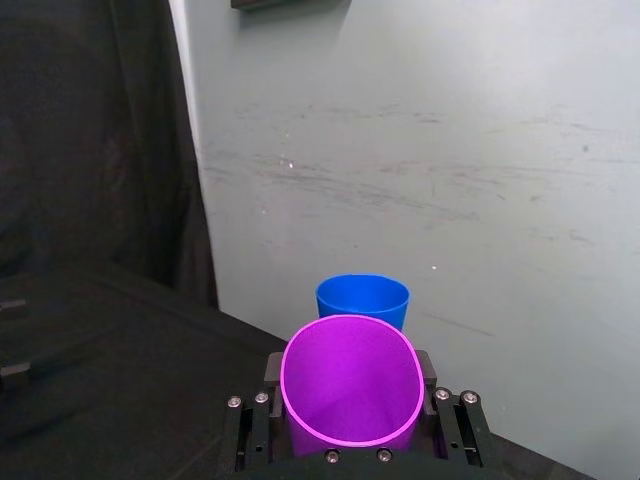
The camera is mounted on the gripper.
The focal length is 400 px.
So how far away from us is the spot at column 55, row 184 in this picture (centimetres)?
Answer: It's roughly 76.8 cm from the lens.
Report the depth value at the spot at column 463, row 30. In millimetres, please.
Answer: Its depth is about 542 mm.
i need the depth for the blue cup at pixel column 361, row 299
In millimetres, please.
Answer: Approximately 302 mm.
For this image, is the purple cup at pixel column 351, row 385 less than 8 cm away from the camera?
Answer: no
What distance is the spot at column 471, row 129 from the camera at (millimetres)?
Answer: Roughly 570 mm from the viewpoint.
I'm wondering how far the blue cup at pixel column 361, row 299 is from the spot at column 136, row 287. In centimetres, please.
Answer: Close to 51.7 cm.
